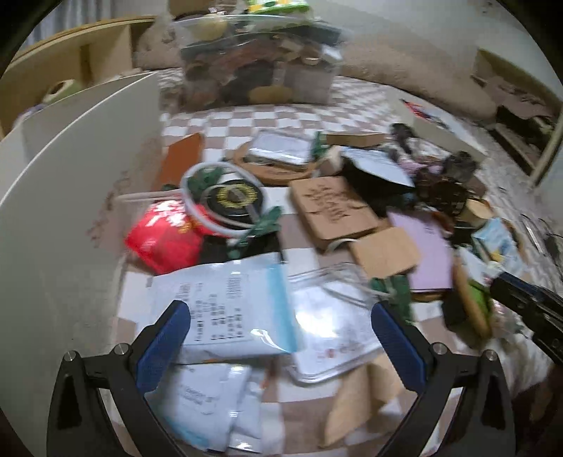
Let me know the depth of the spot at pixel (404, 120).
0.413 m

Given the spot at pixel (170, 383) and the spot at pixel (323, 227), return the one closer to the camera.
the spot at pixel (170, 383)

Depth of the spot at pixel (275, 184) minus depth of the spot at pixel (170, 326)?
0.134 m

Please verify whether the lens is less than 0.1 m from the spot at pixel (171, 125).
no

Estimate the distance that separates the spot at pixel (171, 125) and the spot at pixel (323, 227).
0.313 m

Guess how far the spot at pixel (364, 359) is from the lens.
0.121 m

